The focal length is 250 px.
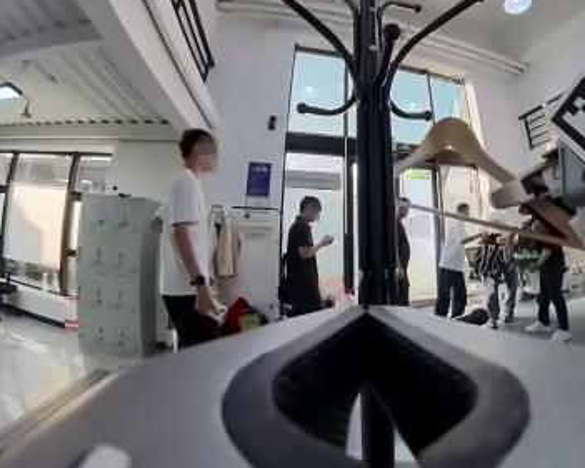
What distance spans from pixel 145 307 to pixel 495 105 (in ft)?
20.625

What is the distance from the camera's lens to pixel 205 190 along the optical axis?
124.56 inches

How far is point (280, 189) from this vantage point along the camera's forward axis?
127.36 inches

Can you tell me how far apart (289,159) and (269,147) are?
1.271 ft

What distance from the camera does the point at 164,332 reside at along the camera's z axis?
304.5 cm

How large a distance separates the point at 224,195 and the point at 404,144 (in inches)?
110.90

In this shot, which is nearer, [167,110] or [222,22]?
[167,110]

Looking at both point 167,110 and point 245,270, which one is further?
point 245,270

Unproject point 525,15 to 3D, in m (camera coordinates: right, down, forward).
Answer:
(4.301, -4.117, 2.270)

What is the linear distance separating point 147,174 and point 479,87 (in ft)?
18.525

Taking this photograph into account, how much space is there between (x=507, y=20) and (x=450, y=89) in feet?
7.042

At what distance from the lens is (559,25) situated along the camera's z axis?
173.5 centimetres

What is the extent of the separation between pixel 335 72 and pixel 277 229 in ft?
9.006

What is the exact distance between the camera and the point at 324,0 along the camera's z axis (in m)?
2.932

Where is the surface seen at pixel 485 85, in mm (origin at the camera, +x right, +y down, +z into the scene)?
(3599, -2761, 3281)

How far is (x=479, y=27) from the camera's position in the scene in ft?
9.913

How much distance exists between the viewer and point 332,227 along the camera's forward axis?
3532 millimetres

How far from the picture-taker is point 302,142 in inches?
137.78

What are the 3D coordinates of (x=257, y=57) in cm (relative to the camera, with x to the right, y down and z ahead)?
(-66.2, -259.3, 327.6)

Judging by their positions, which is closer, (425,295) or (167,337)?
(167,337)

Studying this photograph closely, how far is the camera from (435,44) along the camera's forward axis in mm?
3041
